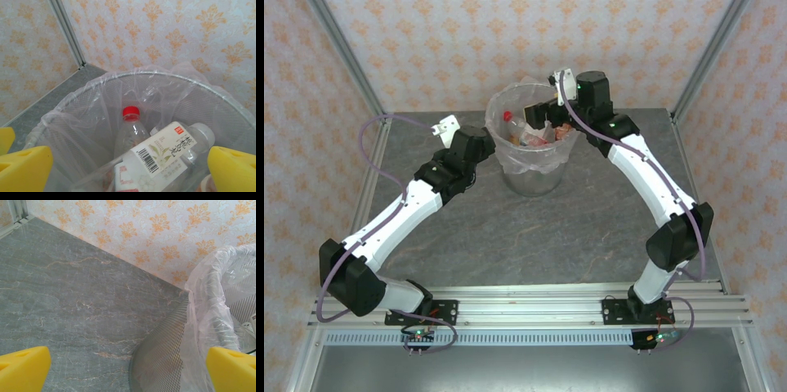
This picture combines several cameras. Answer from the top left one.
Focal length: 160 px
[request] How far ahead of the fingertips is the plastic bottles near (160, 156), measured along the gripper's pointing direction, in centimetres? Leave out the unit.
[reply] 6.1
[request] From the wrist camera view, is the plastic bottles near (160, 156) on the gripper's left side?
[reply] No
